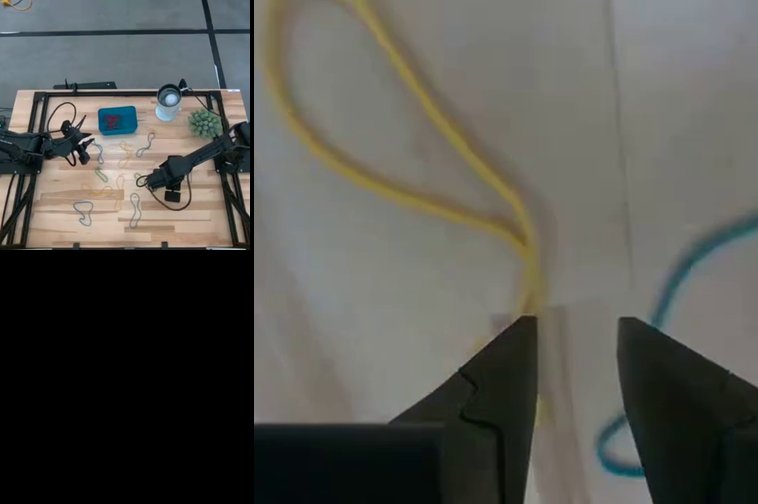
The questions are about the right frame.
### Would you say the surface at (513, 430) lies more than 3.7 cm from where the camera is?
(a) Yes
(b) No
(a) Yes

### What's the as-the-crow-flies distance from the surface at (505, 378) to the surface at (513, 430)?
0.8 cm

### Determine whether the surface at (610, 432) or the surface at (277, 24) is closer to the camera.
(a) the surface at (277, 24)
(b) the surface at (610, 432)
(a) the surface at (277, 24)

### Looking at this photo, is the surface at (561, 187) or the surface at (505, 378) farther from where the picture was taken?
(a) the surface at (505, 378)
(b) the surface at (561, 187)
(b) the surface at (561, 187)

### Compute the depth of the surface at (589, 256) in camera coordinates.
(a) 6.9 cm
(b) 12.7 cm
(b) 12.7 cm

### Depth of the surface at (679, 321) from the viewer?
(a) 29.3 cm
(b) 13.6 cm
(b) 13.6 cm

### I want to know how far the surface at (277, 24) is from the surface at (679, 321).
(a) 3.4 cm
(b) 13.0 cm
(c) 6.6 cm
(b) 13.0 cm

